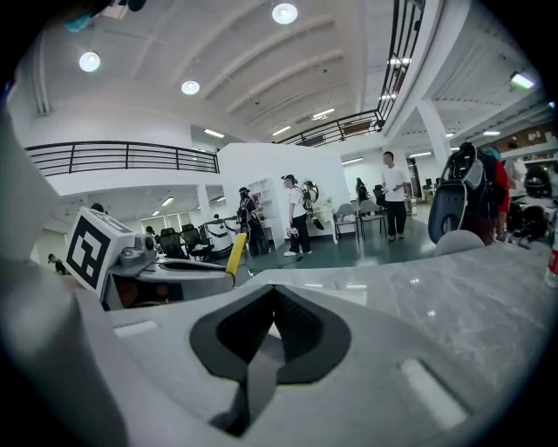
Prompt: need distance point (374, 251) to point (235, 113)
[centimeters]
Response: About 685 cm, straight-line.

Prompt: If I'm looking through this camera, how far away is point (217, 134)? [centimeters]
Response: Looks like 456 cm.

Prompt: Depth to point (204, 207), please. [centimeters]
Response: I'd say 375 cm.

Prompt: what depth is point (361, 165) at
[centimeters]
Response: The depth is 396 cm.

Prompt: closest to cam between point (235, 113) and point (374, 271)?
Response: Should be point (374, 271).

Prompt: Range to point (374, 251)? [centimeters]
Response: Its depth is about 187 cm.

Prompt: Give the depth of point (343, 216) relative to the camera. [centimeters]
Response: Around 271 cm.

